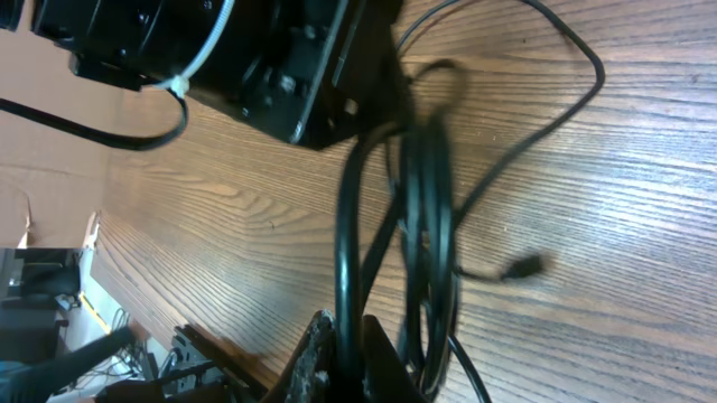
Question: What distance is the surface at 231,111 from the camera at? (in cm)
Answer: 13.6 centimetres

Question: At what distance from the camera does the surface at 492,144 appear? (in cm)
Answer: 28.1 centimetres

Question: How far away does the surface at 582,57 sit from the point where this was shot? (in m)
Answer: 0.249 metres

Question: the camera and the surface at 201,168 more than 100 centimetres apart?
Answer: no

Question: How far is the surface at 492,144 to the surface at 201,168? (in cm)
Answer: 42.0 centimetres

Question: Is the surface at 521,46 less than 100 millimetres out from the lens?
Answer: no

